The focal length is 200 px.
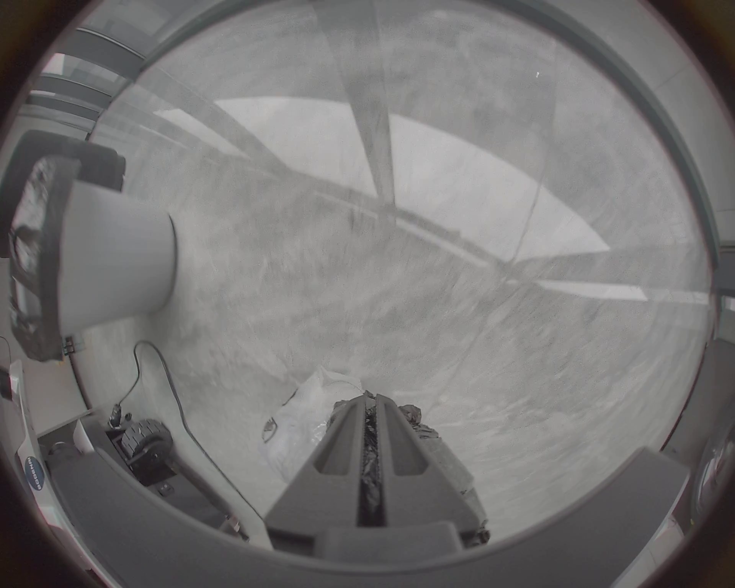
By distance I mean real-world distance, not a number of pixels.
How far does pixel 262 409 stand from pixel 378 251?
0.255 meters

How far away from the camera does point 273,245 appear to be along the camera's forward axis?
212mm

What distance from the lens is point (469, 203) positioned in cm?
17.2

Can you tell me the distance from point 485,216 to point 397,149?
0.368 ft

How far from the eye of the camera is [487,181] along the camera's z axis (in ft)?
0.533

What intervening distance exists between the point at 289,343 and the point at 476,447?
269mm

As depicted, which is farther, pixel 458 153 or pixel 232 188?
pixel 232 188

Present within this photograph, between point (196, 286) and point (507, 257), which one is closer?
point (507, 257)

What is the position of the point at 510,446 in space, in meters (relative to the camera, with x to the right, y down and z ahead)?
(0.188, 0.199, 0.183)

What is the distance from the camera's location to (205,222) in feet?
0.725

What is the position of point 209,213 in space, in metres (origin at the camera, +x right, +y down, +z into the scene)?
(-0.218, -0.113, 0.218)

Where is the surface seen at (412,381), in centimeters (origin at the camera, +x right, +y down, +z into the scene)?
(5.2, 9.8, 21.1)

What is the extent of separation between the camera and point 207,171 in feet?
0.689

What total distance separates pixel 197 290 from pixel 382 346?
273 mm

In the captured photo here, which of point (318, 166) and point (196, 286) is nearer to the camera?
point (318, 166)

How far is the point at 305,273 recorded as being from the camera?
0.691ft

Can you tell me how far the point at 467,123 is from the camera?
0.505 ft

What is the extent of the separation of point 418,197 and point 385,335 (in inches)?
5.75

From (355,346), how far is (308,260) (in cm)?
10.6

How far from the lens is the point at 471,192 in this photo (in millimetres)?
169

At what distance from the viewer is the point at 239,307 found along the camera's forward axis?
0.228 meters
